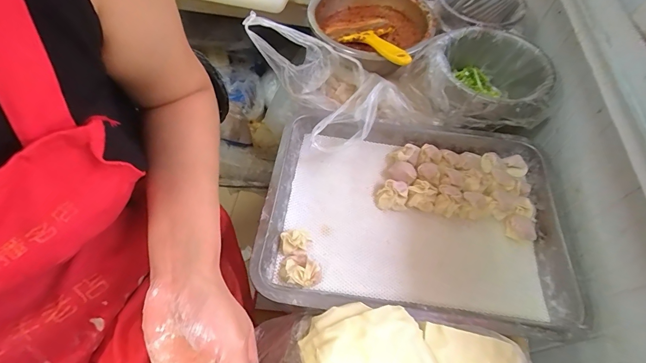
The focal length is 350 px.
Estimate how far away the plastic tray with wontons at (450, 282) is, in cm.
41.7
